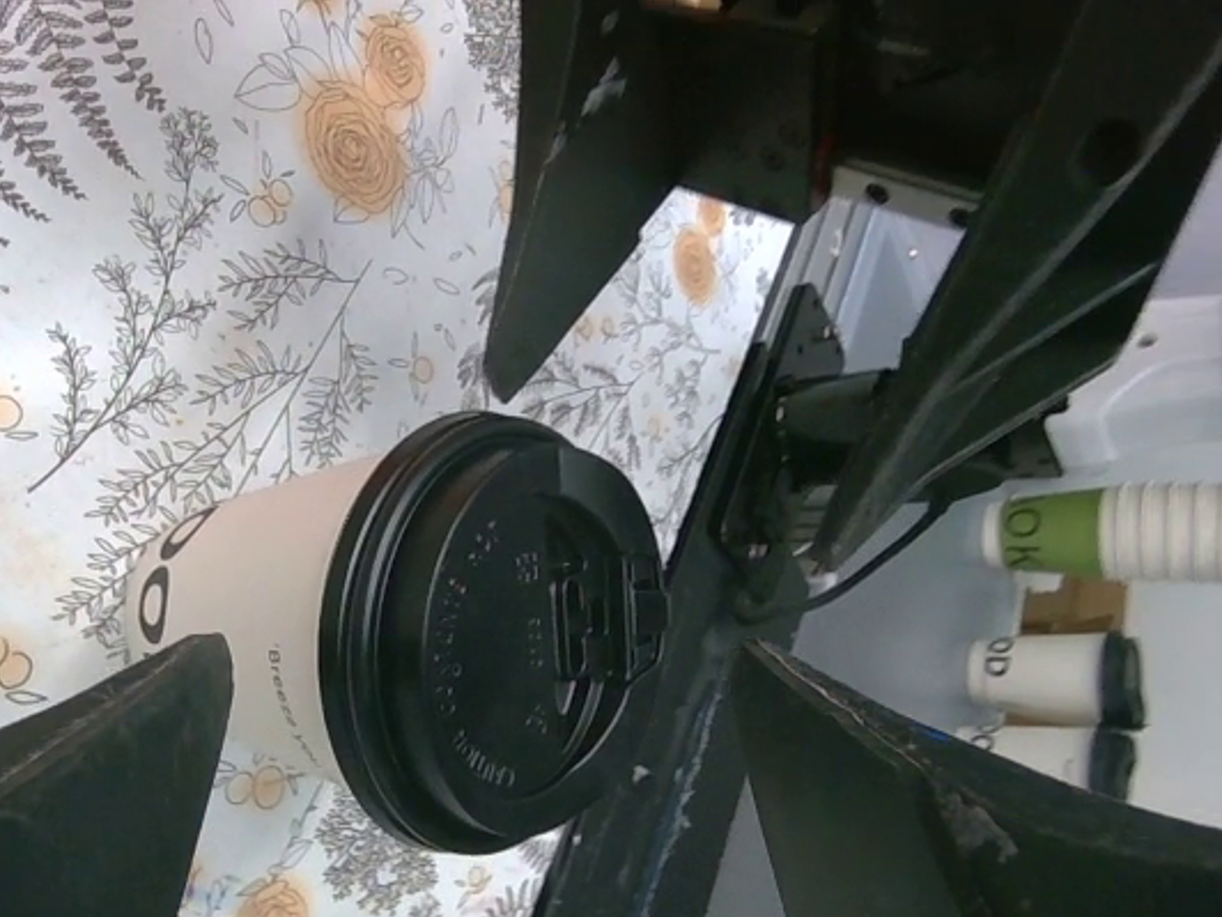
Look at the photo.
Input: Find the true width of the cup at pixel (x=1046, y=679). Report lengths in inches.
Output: 3in, roughly.
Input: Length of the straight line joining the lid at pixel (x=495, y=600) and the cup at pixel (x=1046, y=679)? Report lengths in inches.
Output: Close to 30in.
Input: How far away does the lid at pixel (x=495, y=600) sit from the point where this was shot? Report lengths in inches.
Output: Around 7in.
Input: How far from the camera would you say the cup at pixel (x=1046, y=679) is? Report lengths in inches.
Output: About 29in from the camera.
